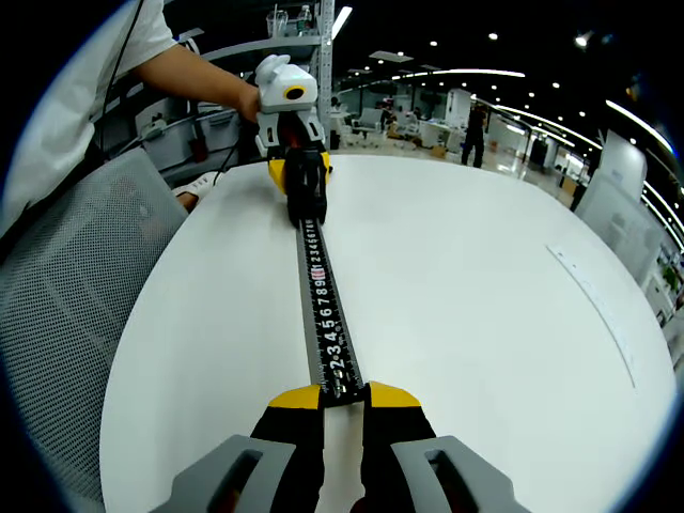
Is the camera more than 620 centimetres away from the point at (426, 123)?
no
I want the one farther from the camera, the point at (529, 316) or the point at (364, 183).
The farther one is the point at (364, 183).
What depth does the camera see the point at (482, 418) at (cm)?
Approximately 10.2 centimetres.
Does the point at (498, 282) or the point at (480, 200) sit farther from the camera?
The point at (480, 200) is farther.
Find the distance between the point at (244, 400) and the camera. In cm, please.
Estimated at 11.2 centimetres.
how far between the point at (426, 123) and the point at (480, 200)
In cm, please.
My estimate is 477.4 centimetres.
